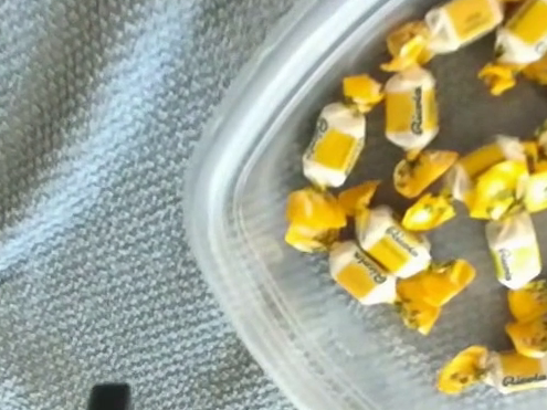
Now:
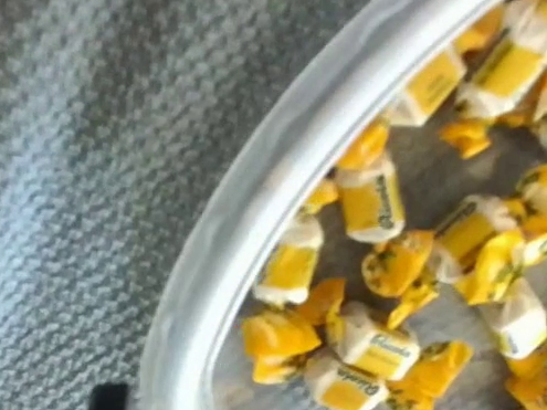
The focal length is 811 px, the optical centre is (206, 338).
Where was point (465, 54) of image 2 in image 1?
[503, 3]
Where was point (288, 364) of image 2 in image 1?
[318, 239]
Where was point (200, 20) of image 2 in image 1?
out of view
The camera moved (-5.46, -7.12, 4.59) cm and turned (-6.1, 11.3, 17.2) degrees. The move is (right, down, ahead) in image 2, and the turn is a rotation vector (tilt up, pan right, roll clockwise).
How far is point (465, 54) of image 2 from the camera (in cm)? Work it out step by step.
Match in image 1: (503, 3)
Lens distortion: small
Corrected for the turn = (503, 3) rotated by (6.1, -11.3, -17.2) degrees = (220, -138)
Disparity in x = 220 − 465 = -245 px
Pixels from centre = 220 − 206 = 14 px
Depth = (focal length × move right − pixels from centre × move ahead) / disparity = (811 × (-5.46) − 14 × 4.59) / (-245) = (-4428.06 − 64.26) / (-245) = -4492.32 / (-245) = 18.3 cm
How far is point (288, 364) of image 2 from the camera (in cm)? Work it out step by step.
Match in image 1: (318, 239)
Lens distortion: small
Corrected for the turn = (318, 239) rotated by (6.1, -11.3, -17.2) degrees = (112, 146)
Disparity in y = 146 − 364 = -218 px
Pixels from centre = 146 − 338 = -192 px
Depth = (focal length × move down − pixels from centre × move ahead) / disparity = (811 × (-7.12) − (-192) × 4.59) / (-218) = (-5774.32 − (-881.28)) / (-218) = -4893.04 / (-218) = 22.4 cm
